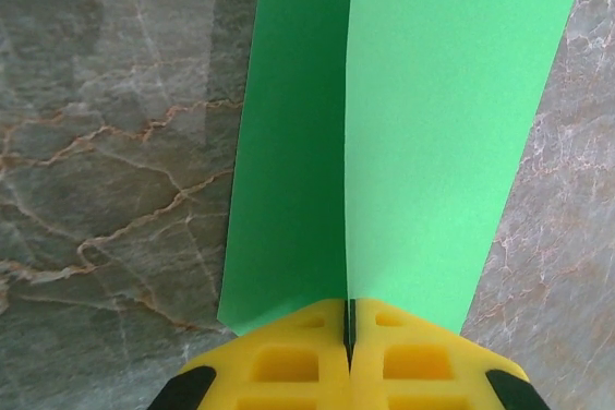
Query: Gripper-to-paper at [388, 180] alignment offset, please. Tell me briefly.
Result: Approximately 0.4 inches right and 0.9 inches up.
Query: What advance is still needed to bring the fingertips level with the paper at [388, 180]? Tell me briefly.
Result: Looks like 0.9 inches.
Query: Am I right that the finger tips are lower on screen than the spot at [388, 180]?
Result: Yes.
